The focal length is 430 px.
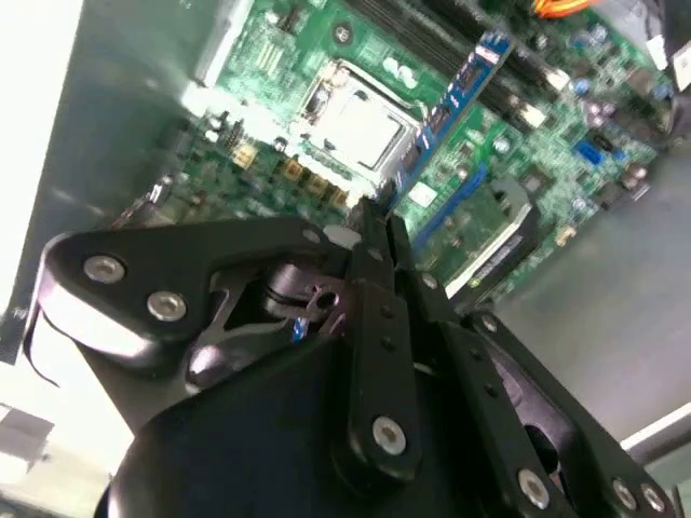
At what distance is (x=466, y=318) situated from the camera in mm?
124

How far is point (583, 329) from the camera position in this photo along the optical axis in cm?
24.5

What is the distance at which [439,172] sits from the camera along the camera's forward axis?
272 millimetres

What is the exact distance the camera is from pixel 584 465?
3.42 inches

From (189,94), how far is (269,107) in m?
0.046

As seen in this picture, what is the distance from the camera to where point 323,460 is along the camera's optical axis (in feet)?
0.212

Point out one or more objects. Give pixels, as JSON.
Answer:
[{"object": "small white sticker", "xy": [420, 193]}]

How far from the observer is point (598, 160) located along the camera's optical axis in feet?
0.836

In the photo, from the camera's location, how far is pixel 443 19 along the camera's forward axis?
222 mm

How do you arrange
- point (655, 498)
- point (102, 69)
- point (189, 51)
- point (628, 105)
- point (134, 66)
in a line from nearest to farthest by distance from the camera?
1. point (655, 498)
2. point (102, 69)
3. point (134, 66)
4. point (189, 51)
5. point (628, 105)

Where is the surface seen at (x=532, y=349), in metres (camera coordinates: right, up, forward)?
(0.121, -0.060, 0.273)

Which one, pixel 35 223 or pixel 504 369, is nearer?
pixel 504 369

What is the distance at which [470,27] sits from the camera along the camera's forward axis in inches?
8.72

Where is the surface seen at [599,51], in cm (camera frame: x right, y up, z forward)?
(13.8, 11.0, 22.8)

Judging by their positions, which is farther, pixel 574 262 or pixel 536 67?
pixel 574 262

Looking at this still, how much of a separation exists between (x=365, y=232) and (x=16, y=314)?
0.151 meters

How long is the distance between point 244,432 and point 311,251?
0.060m

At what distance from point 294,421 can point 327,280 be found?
2.13 inches
